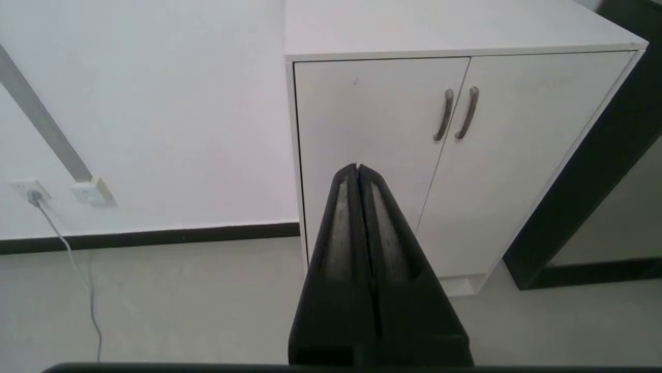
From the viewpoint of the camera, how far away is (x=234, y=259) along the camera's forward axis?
1.170 m

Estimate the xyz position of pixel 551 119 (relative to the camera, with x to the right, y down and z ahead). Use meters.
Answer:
(0.394, -0.126, 0.598)

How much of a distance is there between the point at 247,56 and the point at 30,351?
105.0 centimetres

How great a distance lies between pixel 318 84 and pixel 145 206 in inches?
32.99

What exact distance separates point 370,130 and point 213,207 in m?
0.719

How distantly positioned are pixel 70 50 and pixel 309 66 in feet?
1.930

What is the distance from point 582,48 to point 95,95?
3.182ft

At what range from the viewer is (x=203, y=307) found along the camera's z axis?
3.499ft

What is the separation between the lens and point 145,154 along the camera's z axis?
92.8 centimetres

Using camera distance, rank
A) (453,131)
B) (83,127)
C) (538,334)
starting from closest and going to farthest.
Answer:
(453,131)
(83,127)
(538,334)

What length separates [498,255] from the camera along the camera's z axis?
92.7 centimetres

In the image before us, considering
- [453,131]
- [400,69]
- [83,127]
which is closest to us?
[400,69]

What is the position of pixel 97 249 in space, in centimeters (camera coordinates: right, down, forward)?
(-81.2, 20.5, 118.6)

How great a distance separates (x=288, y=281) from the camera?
3.695 ft

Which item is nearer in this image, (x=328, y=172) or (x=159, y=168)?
(x=328, y=172)

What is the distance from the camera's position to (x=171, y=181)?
1007 millimetres

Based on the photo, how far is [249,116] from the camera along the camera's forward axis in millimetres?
871

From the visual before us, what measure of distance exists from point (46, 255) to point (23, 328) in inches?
9.85

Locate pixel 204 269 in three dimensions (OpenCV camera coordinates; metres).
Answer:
(-0.423, 0.267, 1.147)

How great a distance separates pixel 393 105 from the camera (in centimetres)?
53.5

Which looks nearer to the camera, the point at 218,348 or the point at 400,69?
the point at 400,69

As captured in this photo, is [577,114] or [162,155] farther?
[162,155]

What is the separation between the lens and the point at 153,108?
830mm
